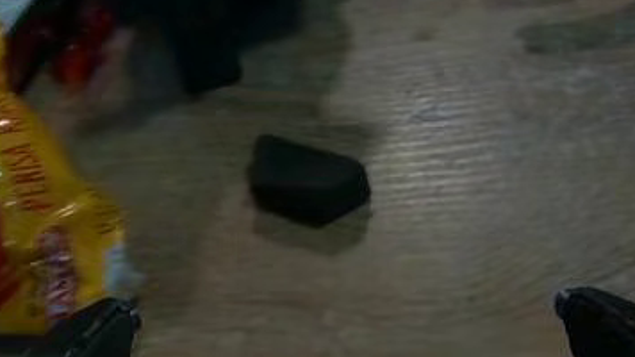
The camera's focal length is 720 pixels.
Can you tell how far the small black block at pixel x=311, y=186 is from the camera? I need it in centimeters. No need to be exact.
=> 18 centimeters
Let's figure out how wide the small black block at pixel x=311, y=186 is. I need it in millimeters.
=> 19 millimeters
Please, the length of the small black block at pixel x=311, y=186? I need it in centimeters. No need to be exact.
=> 3 centimeters
